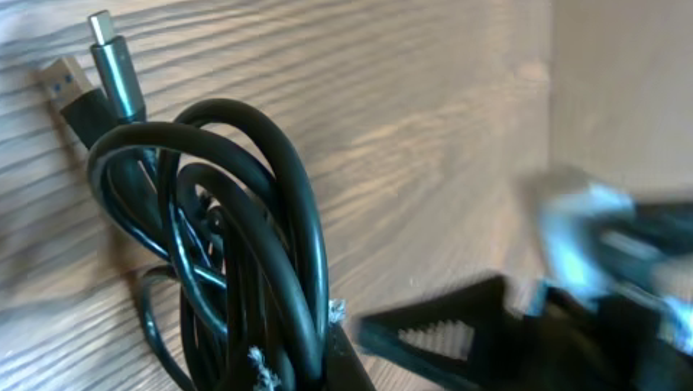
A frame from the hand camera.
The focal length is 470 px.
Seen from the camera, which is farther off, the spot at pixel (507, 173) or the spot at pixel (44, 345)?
The spot at pixel (507, 173).
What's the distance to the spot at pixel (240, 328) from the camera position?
9.9 centimeters.
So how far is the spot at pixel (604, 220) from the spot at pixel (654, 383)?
6.3 centimeters.
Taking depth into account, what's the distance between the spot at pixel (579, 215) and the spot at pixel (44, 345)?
18.6 centimeters.
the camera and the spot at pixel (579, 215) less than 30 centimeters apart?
Yes.
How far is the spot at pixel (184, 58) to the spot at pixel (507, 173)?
54.8 centimeters.
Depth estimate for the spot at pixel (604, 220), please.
16.5 centimeters.
